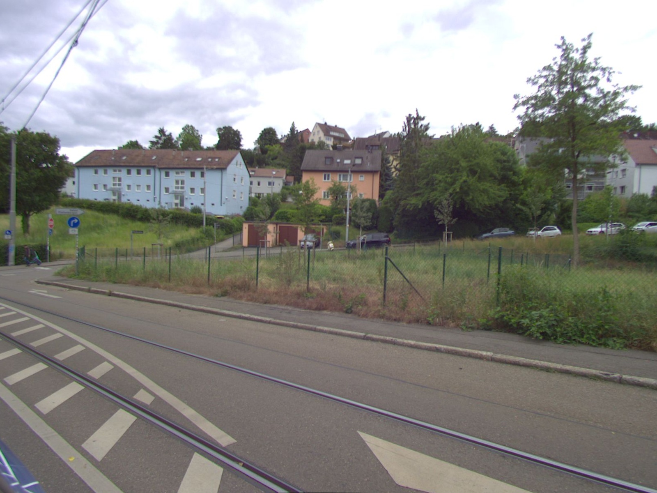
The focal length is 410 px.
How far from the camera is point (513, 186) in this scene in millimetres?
48221

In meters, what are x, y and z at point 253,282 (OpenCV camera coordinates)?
(-2.33, 1.10, 12.72)

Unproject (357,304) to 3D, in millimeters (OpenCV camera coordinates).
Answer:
(663, 1300, 9476)

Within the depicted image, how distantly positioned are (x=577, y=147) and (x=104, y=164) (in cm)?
7353

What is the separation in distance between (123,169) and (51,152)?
25.5 m

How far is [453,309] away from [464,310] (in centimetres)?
21

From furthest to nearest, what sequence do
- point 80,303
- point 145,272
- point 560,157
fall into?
point 560,157, point 145,272, point 80,303

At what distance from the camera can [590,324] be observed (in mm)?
6749

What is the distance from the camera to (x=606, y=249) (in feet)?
112

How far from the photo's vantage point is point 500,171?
155 ft

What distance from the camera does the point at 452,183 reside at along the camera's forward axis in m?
41.5

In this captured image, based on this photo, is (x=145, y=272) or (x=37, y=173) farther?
(x=37, y=173)

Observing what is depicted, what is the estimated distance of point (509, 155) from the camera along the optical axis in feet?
155

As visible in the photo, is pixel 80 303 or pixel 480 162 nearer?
pixel 80 303

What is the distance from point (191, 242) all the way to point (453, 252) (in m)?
29.4

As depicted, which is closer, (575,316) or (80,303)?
(575,316)

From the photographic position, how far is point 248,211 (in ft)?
224

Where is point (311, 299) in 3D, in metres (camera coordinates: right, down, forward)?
(-0.46, 1.32, 10.59)

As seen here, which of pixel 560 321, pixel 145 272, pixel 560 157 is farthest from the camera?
pixel 560 157

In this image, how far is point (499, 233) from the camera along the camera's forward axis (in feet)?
143

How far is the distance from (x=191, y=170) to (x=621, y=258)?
2407 inches

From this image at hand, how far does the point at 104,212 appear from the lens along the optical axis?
63204 mm

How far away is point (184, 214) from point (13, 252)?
23659 millimetres
